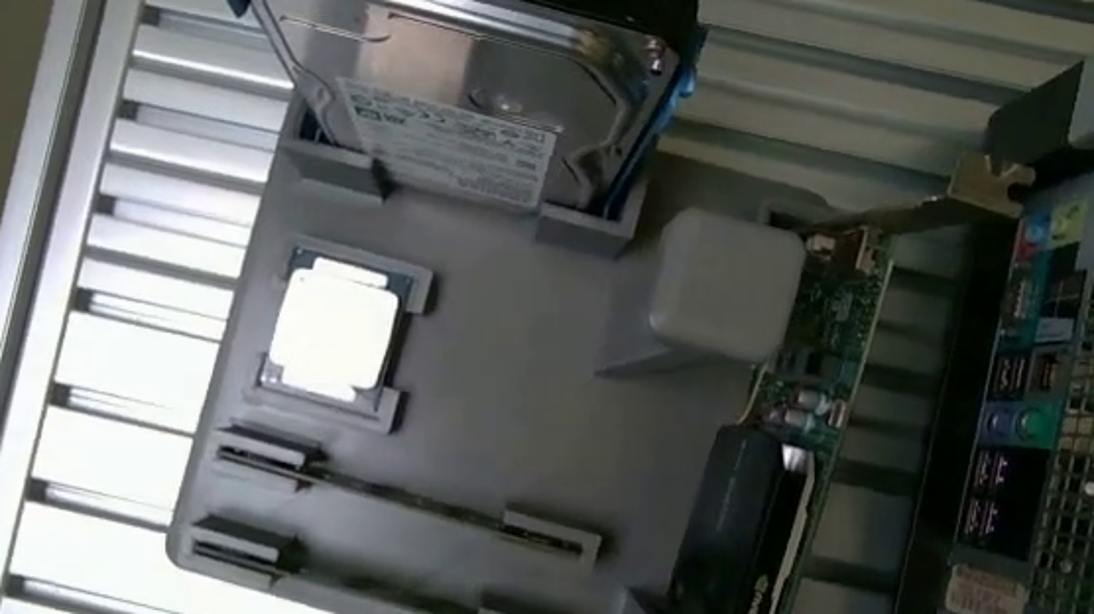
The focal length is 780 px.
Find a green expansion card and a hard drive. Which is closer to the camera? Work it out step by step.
Green expansion card: at (803, 390), depth ≈ 23.3 cm
Hard drive: at (500, 60), depth ≈ 17.3 cm
Depths: 17.3 < 23.3
Closer: hard drive
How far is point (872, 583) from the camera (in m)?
0.303
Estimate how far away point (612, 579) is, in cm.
29.7
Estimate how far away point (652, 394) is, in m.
0.300
